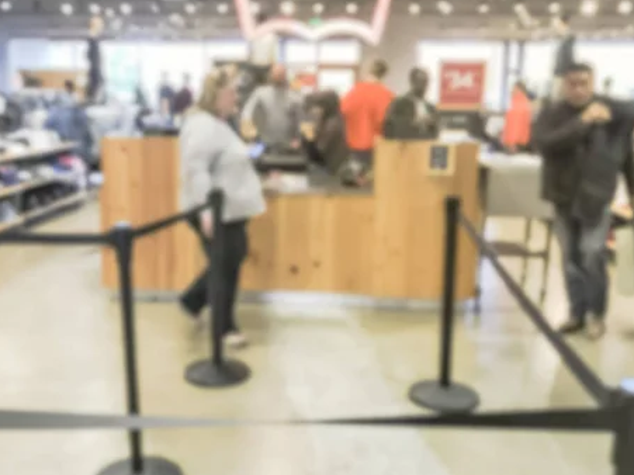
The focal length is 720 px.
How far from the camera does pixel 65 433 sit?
10.1 feet

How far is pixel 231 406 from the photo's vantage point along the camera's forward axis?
3.37 m

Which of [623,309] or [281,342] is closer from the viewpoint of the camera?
[281,342]

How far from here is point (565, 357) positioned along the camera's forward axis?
1.64 meters

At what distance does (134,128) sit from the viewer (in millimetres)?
11226

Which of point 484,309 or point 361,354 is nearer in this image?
point 361,354

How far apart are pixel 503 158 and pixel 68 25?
15.1 meters

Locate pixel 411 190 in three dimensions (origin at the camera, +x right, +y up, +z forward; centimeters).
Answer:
(61, 30, 469)

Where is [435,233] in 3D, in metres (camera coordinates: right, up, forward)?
(0.77, 0.02, 4.73)

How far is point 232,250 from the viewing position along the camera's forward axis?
12.7ft

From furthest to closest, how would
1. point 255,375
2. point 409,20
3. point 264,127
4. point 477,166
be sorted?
1. point 409,20
2. point 264,127
3. point 477,166
4. point 255,375

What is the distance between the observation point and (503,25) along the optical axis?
1699 cm

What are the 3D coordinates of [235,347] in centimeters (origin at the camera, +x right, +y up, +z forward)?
(-47, -64, 413)

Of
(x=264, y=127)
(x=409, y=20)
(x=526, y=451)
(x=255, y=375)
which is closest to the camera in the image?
(x=526, y=451)

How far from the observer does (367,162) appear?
6.22 metres

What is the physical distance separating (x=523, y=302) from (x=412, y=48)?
52.7ft

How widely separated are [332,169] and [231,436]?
9.16 feet

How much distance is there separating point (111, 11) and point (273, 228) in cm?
1430

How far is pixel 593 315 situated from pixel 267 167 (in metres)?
2.45

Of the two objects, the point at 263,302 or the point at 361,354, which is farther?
the point at 263,302

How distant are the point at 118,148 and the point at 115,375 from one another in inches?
68.0

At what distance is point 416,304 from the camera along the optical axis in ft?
16.1

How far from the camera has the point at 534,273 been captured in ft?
20.0
